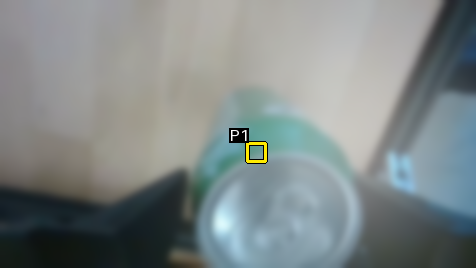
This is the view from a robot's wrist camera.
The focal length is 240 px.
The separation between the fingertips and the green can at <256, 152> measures 0.042 metres.
